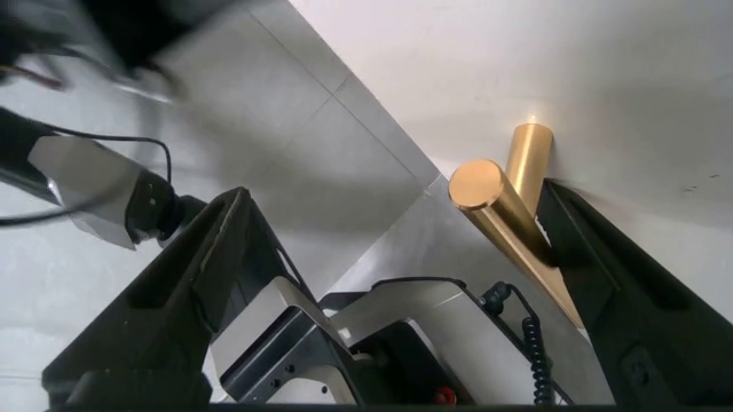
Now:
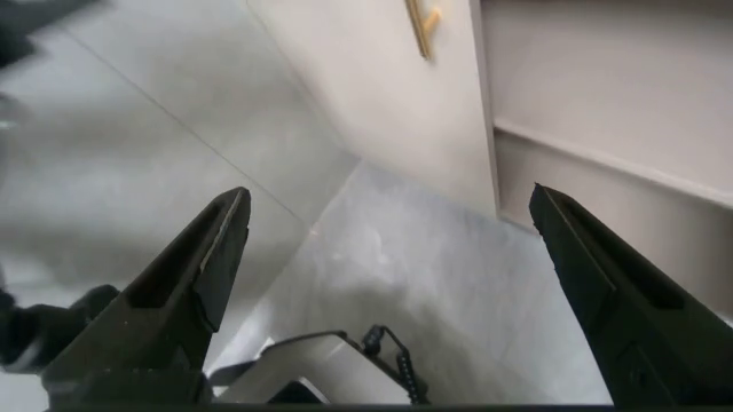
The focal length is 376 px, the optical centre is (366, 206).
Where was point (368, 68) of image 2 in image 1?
out of view
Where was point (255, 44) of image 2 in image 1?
out of view
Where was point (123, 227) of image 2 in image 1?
[250, 152]
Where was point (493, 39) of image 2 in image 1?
out of view
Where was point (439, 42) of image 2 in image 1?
out of view
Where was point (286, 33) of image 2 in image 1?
out of view
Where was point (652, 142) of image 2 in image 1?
out of view
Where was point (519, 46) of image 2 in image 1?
out of view
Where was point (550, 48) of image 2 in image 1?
out of view
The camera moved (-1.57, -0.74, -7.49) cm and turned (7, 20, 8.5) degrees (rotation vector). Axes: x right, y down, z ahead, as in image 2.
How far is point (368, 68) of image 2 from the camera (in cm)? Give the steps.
In image 1: out of view, so can't triangulate
Depth by eye ≈ 54.0 cm
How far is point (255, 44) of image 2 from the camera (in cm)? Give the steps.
In image 1: out of view, so can't triangulate
Depth by eye ≈ 67.4 cm
